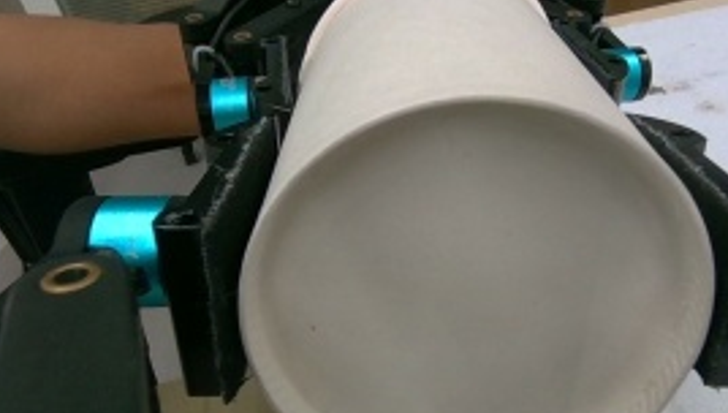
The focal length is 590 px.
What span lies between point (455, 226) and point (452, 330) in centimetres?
1.4

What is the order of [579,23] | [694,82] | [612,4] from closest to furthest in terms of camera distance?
[579,23] < [694,82] < [612,4]

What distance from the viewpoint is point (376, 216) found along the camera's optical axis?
0.223 feet

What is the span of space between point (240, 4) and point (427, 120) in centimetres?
13.3

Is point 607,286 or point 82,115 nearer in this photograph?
point 607,286

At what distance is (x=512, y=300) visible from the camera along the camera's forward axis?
7.1 centimetres

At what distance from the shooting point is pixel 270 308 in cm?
7.6

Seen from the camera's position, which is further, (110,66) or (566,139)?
(110,66)

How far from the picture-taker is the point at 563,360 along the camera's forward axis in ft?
0.24

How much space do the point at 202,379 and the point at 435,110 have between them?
0.165 feet

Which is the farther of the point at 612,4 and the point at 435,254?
the point at 612,4

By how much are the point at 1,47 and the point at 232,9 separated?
9.73 inches

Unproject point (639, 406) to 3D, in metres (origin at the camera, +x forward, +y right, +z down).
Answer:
(0.075, 0.036, 0.026)

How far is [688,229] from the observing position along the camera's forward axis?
66 millimetres

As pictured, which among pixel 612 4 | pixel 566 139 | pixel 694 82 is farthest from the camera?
pixel 612 4

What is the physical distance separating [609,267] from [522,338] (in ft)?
0.04

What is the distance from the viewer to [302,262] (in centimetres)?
7.1

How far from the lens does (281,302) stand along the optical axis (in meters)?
0.07

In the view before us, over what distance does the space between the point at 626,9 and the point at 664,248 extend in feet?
6.47

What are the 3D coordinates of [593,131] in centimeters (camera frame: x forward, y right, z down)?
(6.2, 2.5, -0.8)

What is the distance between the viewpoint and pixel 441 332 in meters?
0.07

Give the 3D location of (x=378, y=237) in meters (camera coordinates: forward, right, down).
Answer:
(0.069, 0.002, 0.004)

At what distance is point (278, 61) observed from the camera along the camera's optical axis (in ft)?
0.48
